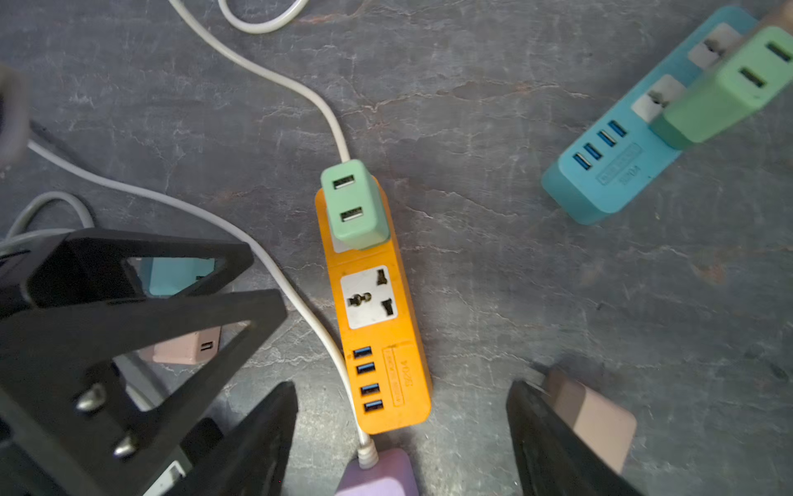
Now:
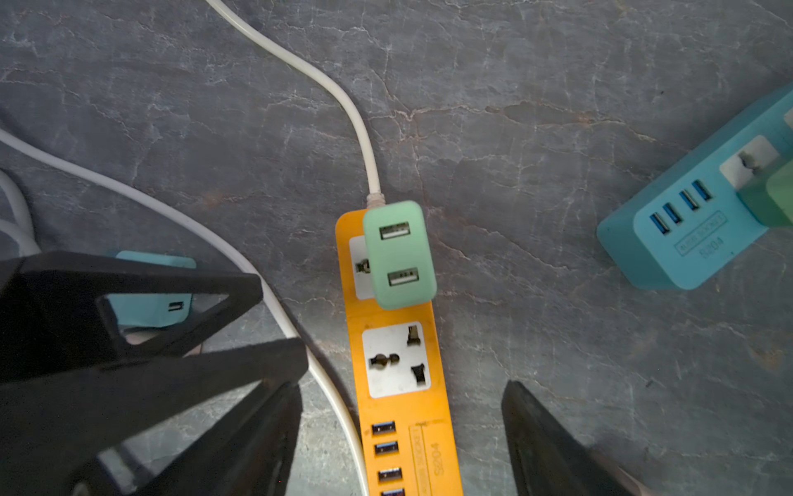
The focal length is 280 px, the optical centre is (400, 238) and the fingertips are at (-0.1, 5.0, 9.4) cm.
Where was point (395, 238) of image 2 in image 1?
[345, 187]
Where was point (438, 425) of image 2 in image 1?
[405, 346]
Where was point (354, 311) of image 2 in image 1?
[333, 262]
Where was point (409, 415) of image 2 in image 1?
[382, 340]
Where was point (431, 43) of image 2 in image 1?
[388, 47]
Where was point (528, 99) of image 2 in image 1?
[472, 79]
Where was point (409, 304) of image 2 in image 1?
[361, 238]
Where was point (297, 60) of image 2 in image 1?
[282, 78]
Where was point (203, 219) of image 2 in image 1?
[219, 213]
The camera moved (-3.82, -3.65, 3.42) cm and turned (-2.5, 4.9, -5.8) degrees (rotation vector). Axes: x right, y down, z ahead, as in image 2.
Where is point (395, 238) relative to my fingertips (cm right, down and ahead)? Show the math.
Same point in image 1: (345, 187)
Lens distortion: small
Without the rotation = (345, 187) rotated by (2.5, -4.9, 5.8) degrees = (325, 166)
Shift in y = 166 − 238 = -72 px
Pixels from centre = 166 − 238 = -72 px
Depth = (focal length × move down − pixels from centre × move ahead) / shift = (280 × (-3.65) − (-72) × 3.42) / (-72) = (-1022 − (-246.24)) / (-72) = -775.76 / (-72) = 10.8 cm
Right of the camera = (x − centre x) × depth / focal length = (395 − 400) × 10.8 / 280 = -0.2 cm
Down from the camera = (y − centre y) × depth / focal length = (238 − 238) × 10.8 / 280 = 0.0 cm
Offset = (right, down, depth) − fingertips = (-0.2, 0.0, 10.8) − (-0.1, 5.0, 9.4) = (-0.1, -5.0, 1.4) cm
Between the fingers? no
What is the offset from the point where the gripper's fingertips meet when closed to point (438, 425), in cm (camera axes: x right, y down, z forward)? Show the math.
Same point in image 1: (405, 346)
Lens distortion: small
Without the rotation = (405, 346) rotated by (2.5, -4.9, 5.8) degrees = (371, 331)
Shift in y = 331 − 425 = -94 px
Pixels from centre = 331 − 238 = 93 px
Depth = (focal length × move down − pixels from centre × move ahead) / shift = (280 × (-3.65) − 93 × 3.42) / (-94) = (-1022 − 318.06) / (-94) = -1340.06 / (-94) = 14.3 cm
Right of the camera ≈ 2.0 cm
Down from the camera ≈ 9.0 cm
Offset = (right, down, depth) − fingertips = (2.0, 9.0, 14.3) − (-0.1, 5.0, 9.4) = (2.1, 4.0, 4.9) cm
Between the fingers? no
